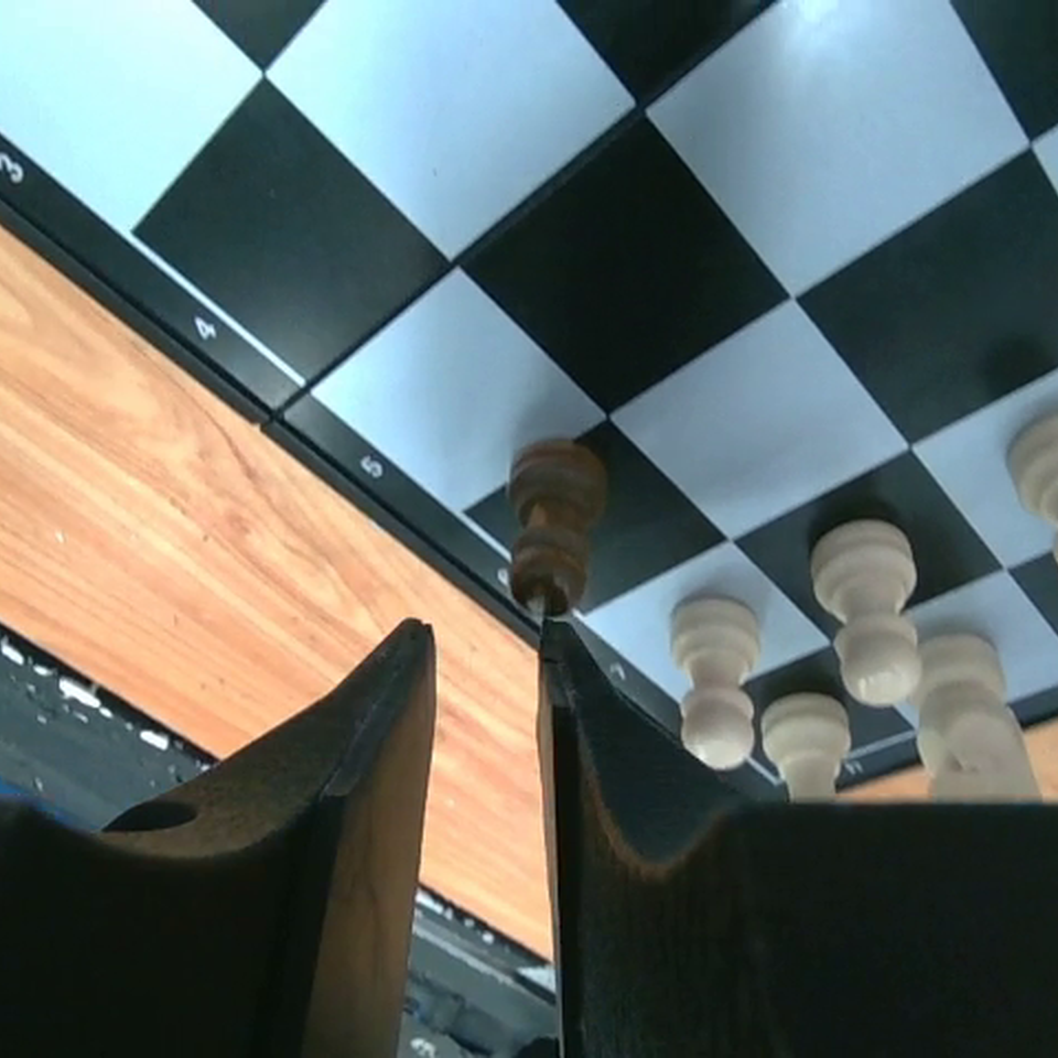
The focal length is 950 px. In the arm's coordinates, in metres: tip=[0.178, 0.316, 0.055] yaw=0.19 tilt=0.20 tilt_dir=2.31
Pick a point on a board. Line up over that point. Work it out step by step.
Board: at (761, 243)
Spot straight below the gripper: (501, 558)
Error right in the picture ~ 0.035 m
Error up in the picture ~ 0.060 m
Picture right, in the arm's axes = (cos(yaw), sin(yaw)) = (cos(0.19), sin(0.19)) = (0.982, 0.189)
Picture up, in the arm's axes = (-sin(yaw), cos(yaw)) = (-0.189, 0.982)
Move = error right * picture right + error up * picture up = 0.035 * (0.982, 0.189) + 0.060 * (-0.189, 0.982) = (0.023, 0.066) m
Goal = tip + move = (0.178, 0.316) + (0.023, 0.066) = (0.201, 0.382) m
Length of the move = sqrt(0.023**2 + 0.066**2) = 0.070 m
Lined up before the move (within 0.02 m)? 0.070 >= 0.02, so no
